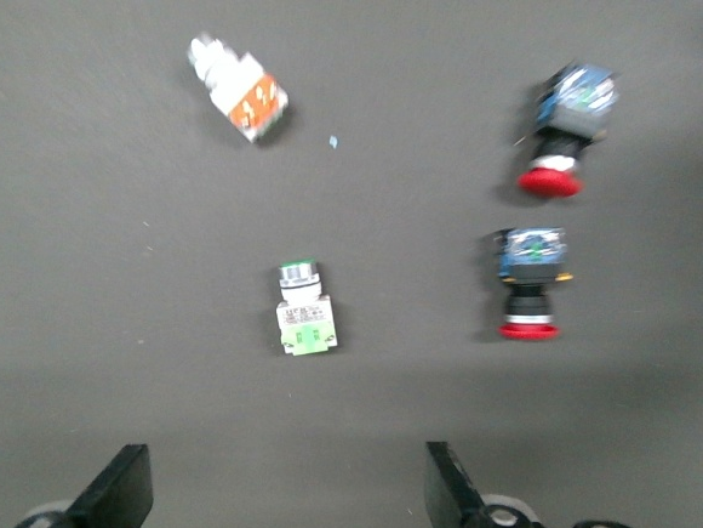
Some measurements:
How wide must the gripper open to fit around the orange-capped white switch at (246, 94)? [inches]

1.4

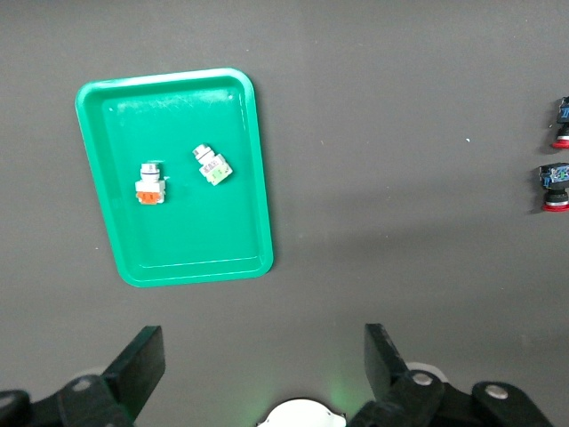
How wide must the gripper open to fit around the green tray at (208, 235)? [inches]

10.4

